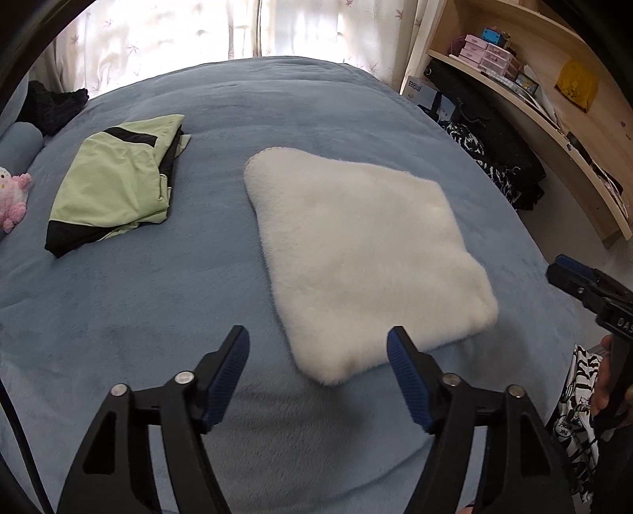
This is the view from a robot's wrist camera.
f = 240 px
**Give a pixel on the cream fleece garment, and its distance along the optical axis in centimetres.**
<364, 253>, 24.2 centimeters

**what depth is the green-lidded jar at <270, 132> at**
The camera can't see the green-lidded jar from here.

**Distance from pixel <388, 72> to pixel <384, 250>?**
The distance from pixel <384, 250> to pixel <388, 72> is 128.5 centimeters.

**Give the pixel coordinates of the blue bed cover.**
<131, 300>

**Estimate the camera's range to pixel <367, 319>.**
Pixel <367, 319> lies at roughly 20.8 centimeters from the camera.

